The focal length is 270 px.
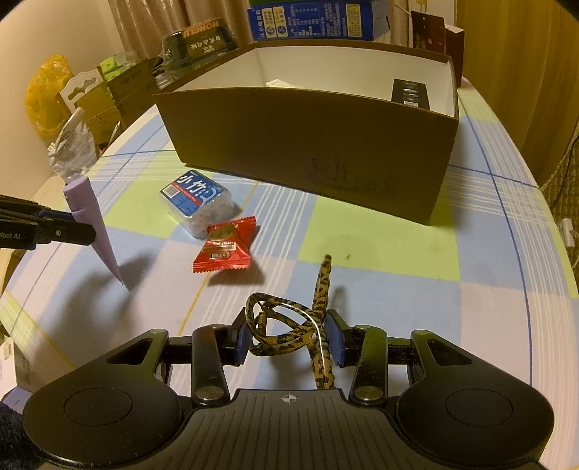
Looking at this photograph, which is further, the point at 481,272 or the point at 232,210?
the point at 232,210

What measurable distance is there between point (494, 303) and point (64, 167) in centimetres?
139.7

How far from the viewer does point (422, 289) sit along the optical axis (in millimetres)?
197

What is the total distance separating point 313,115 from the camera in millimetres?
210

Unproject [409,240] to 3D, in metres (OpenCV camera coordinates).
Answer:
(0.110, -0.005, 0.227)

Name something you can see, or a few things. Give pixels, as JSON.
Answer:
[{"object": "leopard-print hair clip", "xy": [308, 325]}]

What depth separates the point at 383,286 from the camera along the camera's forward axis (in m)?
0.204

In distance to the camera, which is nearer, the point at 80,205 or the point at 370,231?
the point at 80,205

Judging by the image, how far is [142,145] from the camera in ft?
1.388

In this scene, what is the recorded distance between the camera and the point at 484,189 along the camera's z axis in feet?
0.834

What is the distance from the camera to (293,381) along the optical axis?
6.71 inches

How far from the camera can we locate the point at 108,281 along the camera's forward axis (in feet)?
0.814

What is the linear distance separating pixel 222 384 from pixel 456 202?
0.285m

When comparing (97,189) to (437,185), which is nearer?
(437,185)

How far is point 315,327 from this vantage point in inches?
4.81

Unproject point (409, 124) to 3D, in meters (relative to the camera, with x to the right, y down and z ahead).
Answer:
(0.090, -0.090, 0.171)

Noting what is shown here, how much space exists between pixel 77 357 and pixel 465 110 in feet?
2.243

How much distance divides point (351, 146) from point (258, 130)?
96 millimetres
